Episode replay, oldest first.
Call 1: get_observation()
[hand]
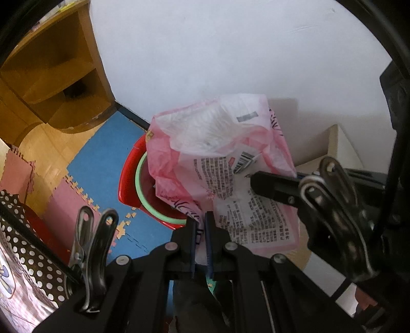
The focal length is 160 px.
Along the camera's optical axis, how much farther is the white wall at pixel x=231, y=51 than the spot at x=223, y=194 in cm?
10
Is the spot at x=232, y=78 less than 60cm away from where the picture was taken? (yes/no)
Yes.
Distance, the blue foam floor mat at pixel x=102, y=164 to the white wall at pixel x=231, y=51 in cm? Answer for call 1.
87
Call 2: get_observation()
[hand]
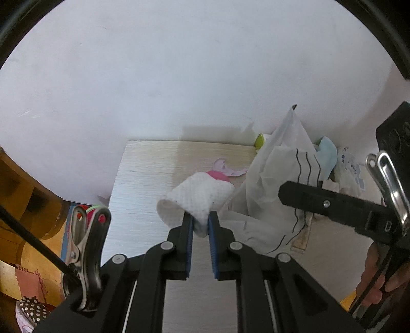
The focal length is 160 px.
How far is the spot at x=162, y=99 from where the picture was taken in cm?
25
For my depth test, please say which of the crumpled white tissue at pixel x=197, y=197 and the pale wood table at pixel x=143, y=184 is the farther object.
pale wood table
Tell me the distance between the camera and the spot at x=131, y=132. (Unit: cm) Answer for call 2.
32
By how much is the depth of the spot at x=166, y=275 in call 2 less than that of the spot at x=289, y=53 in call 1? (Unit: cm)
11
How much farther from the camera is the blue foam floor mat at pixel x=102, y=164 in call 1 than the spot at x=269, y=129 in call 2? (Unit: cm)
50
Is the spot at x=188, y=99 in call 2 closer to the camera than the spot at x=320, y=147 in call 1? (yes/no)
Yes.
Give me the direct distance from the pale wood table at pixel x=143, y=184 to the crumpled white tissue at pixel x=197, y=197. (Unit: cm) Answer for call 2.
13
